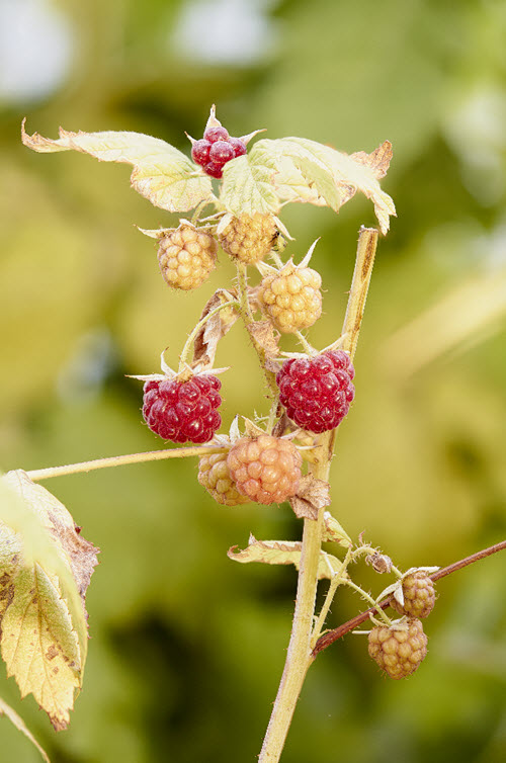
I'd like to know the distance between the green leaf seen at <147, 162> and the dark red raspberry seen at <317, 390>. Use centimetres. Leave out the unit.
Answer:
5.9
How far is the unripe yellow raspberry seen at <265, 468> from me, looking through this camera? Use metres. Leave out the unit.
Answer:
0.266
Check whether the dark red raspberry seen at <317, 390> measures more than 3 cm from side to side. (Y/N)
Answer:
N
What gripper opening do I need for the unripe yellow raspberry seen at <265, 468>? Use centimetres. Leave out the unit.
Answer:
1.6
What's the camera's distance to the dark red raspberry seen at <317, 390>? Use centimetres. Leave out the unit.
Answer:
26.1
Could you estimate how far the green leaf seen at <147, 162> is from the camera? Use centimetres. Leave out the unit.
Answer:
26.9
